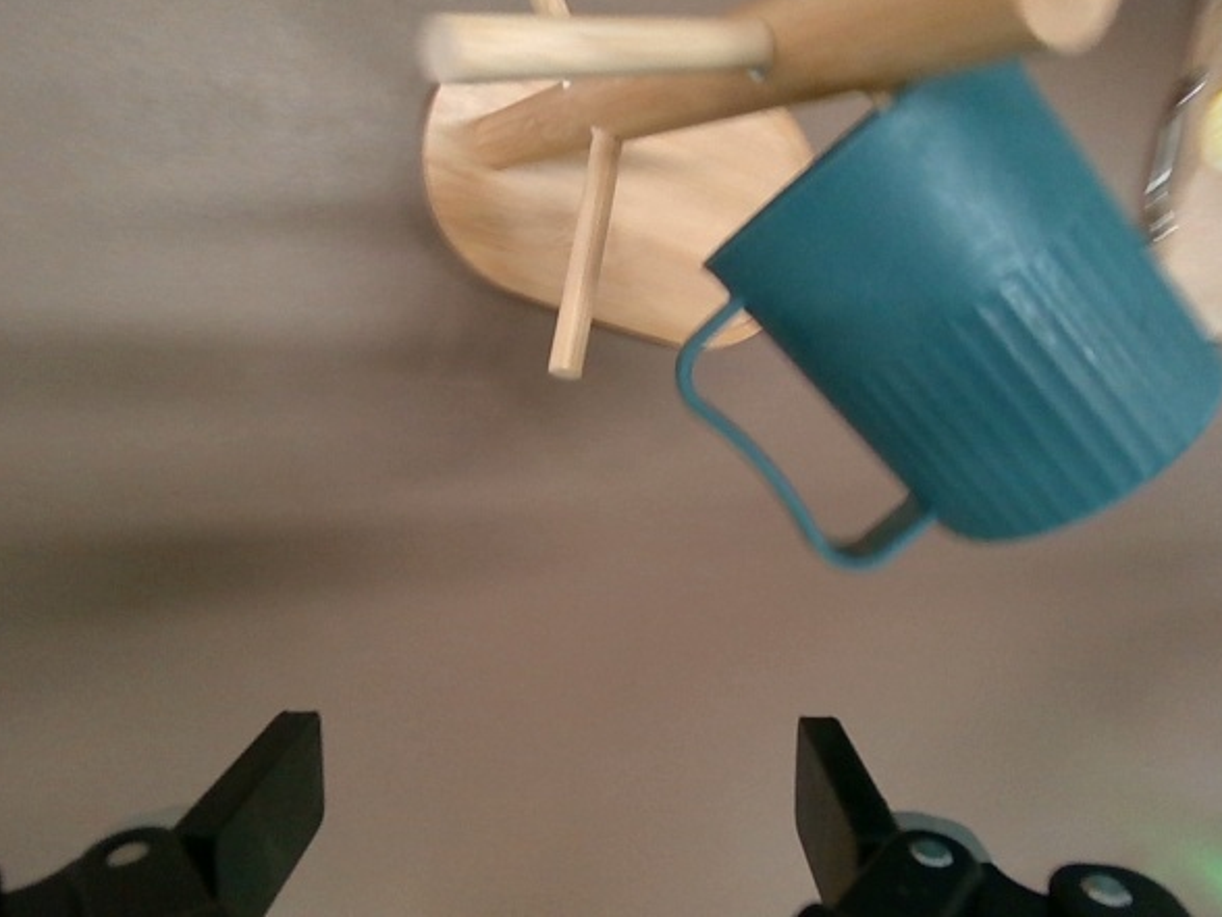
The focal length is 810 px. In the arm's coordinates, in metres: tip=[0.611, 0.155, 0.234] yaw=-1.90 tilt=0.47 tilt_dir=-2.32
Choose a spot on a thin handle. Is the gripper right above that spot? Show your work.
Thin handle: pixel (900, 527)
Spot straight below the gripper: (372, 440)
Gap right in the picture ≈ 0.099 m
Gap up in the picture ≈ 0.021 m, after correcting for the viewing angle (in raw pixels, the point is below the landing spot)
Picture right, in the arm's axes = (cos(yaw), sin(yaw)) = (cos(-1.90), sin(-1.90)) = (-0.323, -0.946)
Picture up, in the arm's axes = (-sin(yaw), cos(yaw)) = (0.946, -0.323)
Move = gap right × picture right + gap up × picture up = 0.099 × (-0.323, -0.946) + 0.021 × (0.946, -0.323) = (-0.012, -0.100) m
Goal = tip + move = (0.611, 0.155) + (-0.012, -0.100) = (0.599, 0.055) m
Length of the move = √((-0.012)² + (-0.100)²) = 0.101 m
Lined up (within 0.02 m)? 0.101 ≥ 0.02, so no
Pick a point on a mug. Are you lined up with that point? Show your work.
Mug: pixel (950, 273)
Spot straight below the gripper: (372, 440)
Gap right in the picture ≈ 0.080 m
Gap up in the picture ≈ 0.089 m
Picture right, in the arm's axes = (cos(yaw), sin(yaw)) = (cos(-1.90), sin(-1.90)) = (-0.323, -0.946)
Picture up, in the arm's axes = (-sin(yaw), cos(yaw)) = (0.946, -0.323)
Move = gap right × picture right + gap up × picture up = 0.080 × (-0.323, -0.946) + 0.089 × (0.946, -0.323) = (0.058, -0.104) m
Goal = tip + move = (0.611, 0.155) + (0.058, -0.104) = (0.669, 0.051) m
Length of the move = √(0.058² + (-0.104)²) = 0.119 m
Lined up (within 0.02 m)? 0.119 ≥ 0.02, so no
